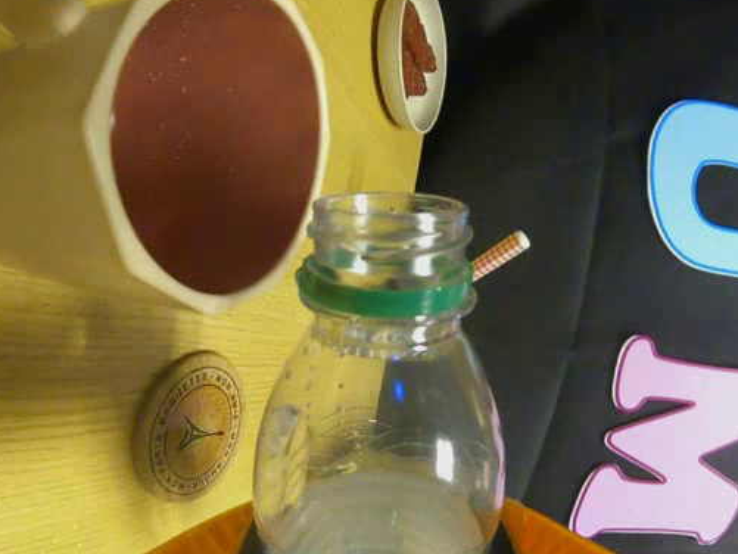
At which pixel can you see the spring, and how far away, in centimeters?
not in this picture
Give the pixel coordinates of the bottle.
(376, 461)
